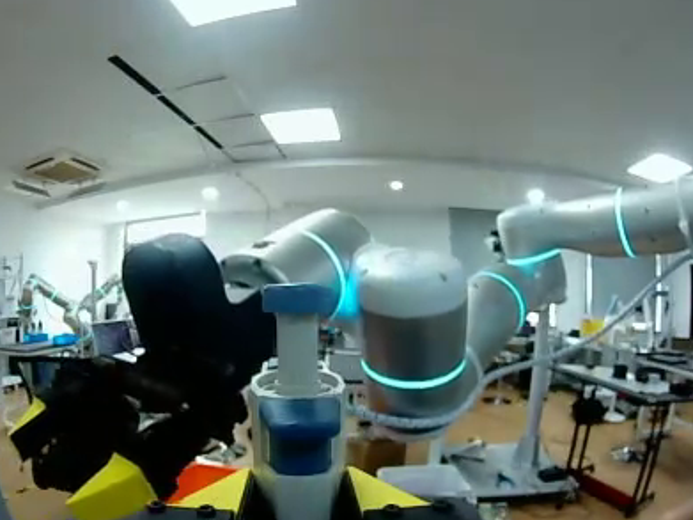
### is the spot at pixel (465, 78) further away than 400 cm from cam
no

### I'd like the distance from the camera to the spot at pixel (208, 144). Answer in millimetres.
3396 mm

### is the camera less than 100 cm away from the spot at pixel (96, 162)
no

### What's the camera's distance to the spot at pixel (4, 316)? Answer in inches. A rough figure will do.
124 in

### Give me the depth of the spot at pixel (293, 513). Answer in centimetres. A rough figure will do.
9 cm

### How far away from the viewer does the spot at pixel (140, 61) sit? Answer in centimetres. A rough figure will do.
189 cm

